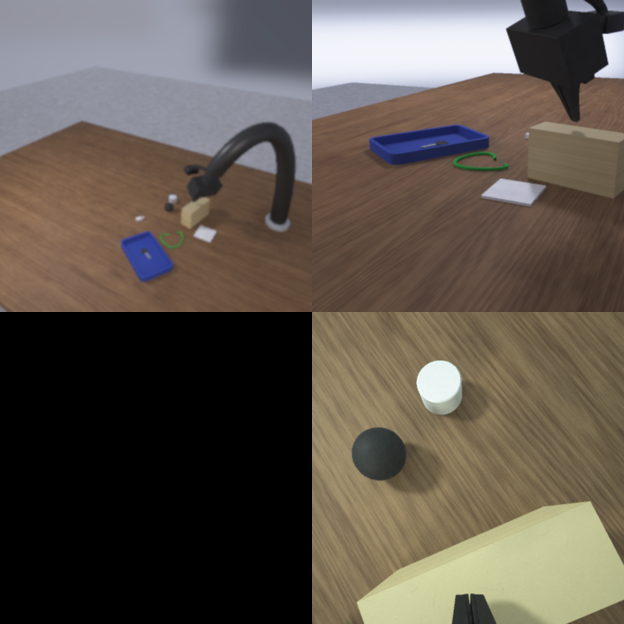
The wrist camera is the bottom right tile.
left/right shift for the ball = Left 5.5 cm.
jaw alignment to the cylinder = Left 1.3 cm; up 9.2 cm.
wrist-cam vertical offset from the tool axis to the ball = Up 4.8 cm.
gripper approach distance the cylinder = 11.3 cm.
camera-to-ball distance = 16.6 cm.
